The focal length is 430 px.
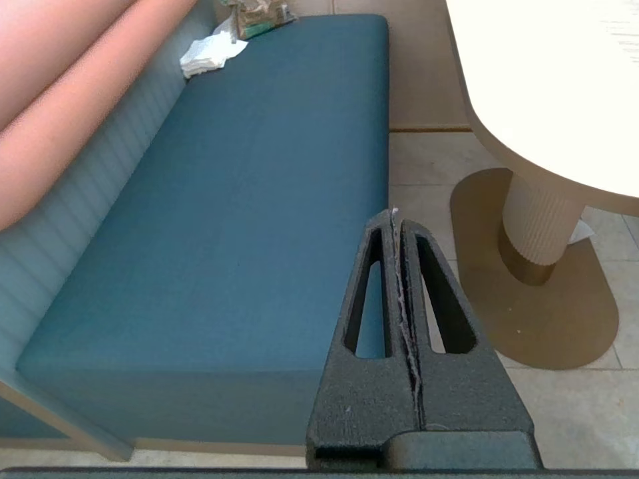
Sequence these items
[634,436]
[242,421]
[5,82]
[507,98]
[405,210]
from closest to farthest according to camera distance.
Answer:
[507,98] < [5,82] < [242,421] < [634,436] < [405,210]

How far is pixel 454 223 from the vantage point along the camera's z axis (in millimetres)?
1332

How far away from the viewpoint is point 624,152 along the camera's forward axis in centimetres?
34.1

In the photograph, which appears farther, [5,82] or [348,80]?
[348,80]

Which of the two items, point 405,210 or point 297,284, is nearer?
point 297,284

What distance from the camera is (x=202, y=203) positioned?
798mm

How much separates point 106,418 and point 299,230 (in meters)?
0.465

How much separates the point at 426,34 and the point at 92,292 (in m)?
1.288

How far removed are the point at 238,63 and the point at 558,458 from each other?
1.210m

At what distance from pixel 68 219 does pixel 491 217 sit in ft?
3.649

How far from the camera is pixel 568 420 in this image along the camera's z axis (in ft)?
3.037

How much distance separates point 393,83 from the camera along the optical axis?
5.210ft

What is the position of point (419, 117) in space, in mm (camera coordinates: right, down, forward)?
(391, -476, 1671)

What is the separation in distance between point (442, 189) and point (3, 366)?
1225 millimetres

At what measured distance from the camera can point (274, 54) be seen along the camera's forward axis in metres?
1.185

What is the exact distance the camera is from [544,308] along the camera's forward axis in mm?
1099

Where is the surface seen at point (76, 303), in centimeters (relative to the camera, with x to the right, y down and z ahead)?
(-36.0, 9.5, 67.5)

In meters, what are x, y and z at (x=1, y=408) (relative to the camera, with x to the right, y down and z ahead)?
(-0.527, 0.281, 0.763)

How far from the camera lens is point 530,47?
48.2 cm

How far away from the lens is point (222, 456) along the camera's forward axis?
0.919 metres

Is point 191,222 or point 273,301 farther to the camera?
point 191,222

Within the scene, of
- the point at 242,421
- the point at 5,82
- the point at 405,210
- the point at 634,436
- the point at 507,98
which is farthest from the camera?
the point at 405,210

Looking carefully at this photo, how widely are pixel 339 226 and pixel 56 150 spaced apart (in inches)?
16.53
